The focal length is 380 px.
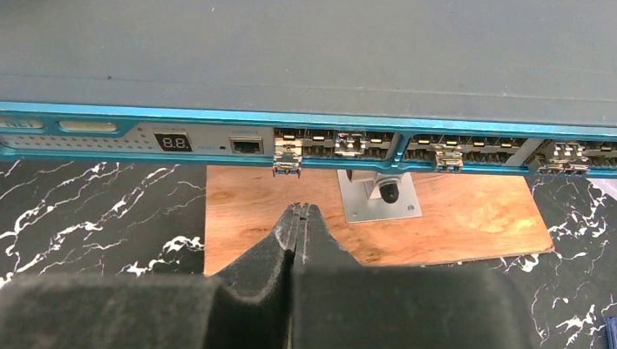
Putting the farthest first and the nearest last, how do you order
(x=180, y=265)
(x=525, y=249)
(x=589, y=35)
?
(x=525, y=249) → (x=180, y=265) → (x=589, y=35)

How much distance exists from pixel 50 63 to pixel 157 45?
4.8cm

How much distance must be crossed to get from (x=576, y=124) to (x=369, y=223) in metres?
0.32

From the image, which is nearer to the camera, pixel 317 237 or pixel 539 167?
pixel 317 237

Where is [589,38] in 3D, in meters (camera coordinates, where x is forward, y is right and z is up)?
(0.205, 0.159, 0.077)

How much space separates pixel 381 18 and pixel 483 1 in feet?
0.22

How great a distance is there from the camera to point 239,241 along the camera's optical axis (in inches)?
17.65

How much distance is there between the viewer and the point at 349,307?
3.2 cm

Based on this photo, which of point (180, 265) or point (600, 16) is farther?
point (180, 265)

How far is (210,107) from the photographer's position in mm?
169

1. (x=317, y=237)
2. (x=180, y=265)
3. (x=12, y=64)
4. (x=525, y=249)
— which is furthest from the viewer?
(x=525, y=249)

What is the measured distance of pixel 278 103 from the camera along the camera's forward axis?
172 millimetres

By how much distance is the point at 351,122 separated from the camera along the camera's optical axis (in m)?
0.17

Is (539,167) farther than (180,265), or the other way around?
(180,265)

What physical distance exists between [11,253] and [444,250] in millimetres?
505

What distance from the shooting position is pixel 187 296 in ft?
0.11

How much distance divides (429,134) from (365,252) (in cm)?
30.3

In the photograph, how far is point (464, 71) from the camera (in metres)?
0.19

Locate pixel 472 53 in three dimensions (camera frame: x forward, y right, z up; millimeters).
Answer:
(194, 87, 64)

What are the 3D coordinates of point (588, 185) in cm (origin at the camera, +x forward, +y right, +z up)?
(54.2, 41.6, -1.7)

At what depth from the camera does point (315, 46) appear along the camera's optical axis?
0.632 feet

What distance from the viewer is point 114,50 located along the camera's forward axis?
185 millimetres

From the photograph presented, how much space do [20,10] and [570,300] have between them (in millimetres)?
589
